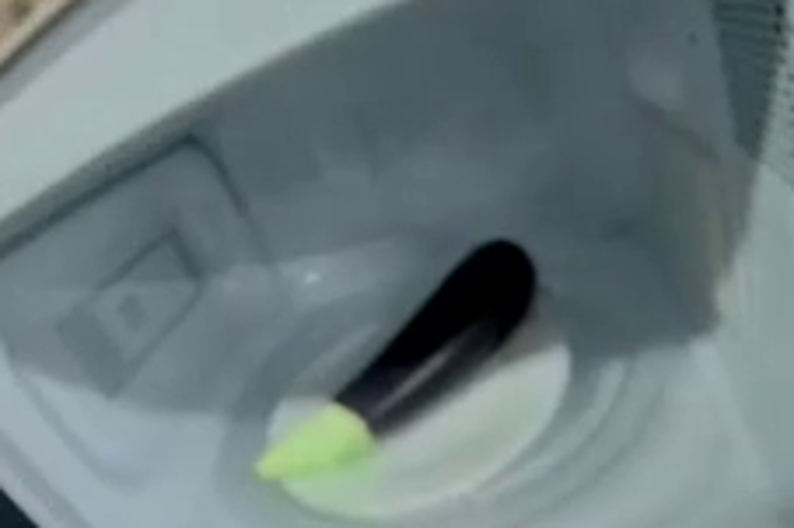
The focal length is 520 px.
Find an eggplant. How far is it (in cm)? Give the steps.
Position in the image: (480, 302)
Edge pixels: (309, 474), (526, 260)
Size in the image = √((526 - 309)² + (474 - 260)²) = 305 px
Real size ≈ 14.1 cm
Depth = focal length × real size / size in the image = 520 × 14.1 / 305 = 24.0 cm
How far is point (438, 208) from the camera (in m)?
0.362
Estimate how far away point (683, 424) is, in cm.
17.7
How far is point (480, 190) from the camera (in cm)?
34.6
